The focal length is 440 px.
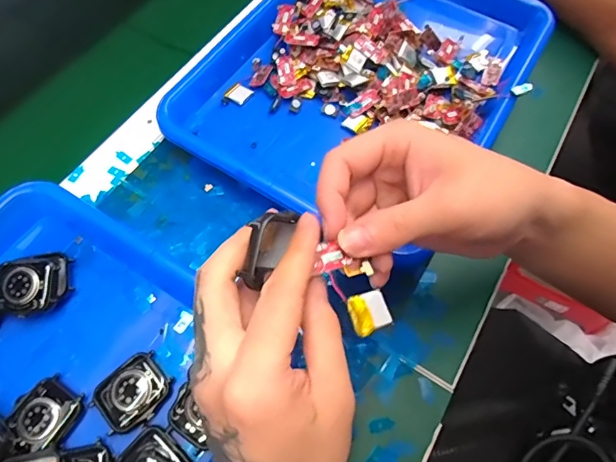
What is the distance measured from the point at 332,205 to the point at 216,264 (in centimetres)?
6.6

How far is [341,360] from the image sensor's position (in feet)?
0.687

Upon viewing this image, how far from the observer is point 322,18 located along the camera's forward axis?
39.7cm

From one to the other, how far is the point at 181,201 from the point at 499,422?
1.168 feet

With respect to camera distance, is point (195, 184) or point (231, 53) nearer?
point (195, 184)

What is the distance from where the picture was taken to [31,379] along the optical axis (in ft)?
0.924

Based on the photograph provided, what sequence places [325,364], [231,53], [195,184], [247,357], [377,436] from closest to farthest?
[247,357] → [325,364] → [377,436] → [195,184] → [231,53]

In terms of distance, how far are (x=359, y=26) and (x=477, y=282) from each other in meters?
0.252

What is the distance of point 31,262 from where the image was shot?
0.979ft

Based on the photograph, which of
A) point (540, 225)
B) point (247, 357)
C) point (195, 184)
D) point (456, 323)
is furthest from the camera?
point (195, 184)

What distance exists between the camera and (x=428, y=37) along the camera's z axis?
409 millimetres

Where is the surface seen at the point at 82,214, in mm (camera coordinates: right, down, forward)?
(-166, -12, 313)

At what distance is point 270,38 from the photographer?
41.5 centimetres

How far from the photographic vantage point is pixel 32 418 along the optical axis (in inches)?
10.42

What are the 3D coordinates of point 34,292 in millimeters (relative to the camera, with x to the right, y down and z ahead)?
(-186, 41, 288)

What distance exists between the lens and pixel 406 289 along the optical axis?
0.335 meters

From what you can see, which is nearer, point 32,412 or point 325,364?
point 325,364

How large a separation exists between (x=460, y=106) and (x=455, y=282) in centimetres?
15.0

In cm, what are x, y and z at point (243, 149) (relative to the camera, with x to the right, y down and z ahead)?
(-5.5, -7.0, 36.8)

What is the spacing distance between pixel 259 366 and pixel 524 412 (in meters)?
0.357

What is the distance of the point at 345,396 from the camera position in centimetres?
20.2

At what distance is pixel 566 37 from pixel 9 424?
23.10 inches
